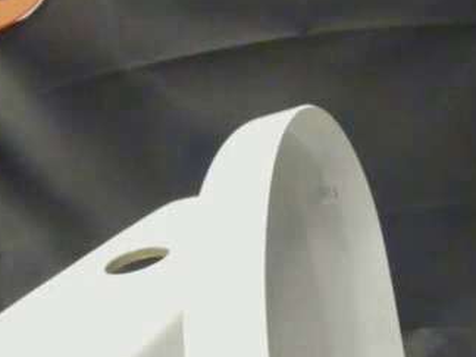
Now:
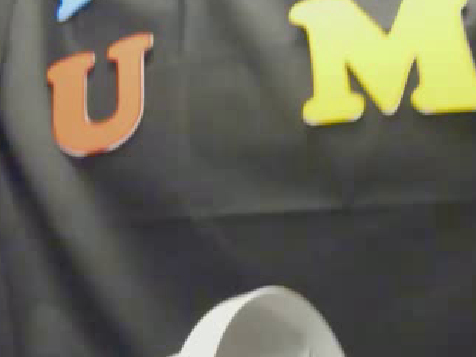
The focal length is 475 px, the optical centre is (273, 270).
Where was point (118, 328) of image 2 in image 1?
[65, 204]
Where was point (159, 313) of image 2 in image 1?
[105, 177]
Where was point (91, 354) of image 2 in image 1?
[43, 240]
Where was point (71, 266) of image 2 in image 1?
[2, 153]
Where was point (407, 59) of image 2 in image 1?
out of view
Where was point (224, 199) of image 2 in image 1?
[157, 46]
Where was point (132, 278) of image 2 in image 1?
[70, 151]
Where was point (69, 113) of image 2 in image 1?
out of view
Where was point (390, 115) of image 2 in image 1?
out of view
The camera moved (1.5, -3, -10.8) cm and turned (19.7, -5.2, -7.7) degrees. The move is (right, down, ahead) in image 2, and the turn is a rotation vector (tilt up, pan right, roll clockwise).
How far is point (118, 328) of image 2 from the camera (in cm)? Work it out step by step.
Match in image 1: (65, 204)
Lens distortion: too large to triangulate
Estimated depth ≈ 112.7 cm
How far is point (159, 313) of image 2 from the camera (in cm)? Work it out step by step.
Match in image 1: (105, 177)
Lens distortion: too large to triangulate
Estimated depth ≈ 112.1 cm
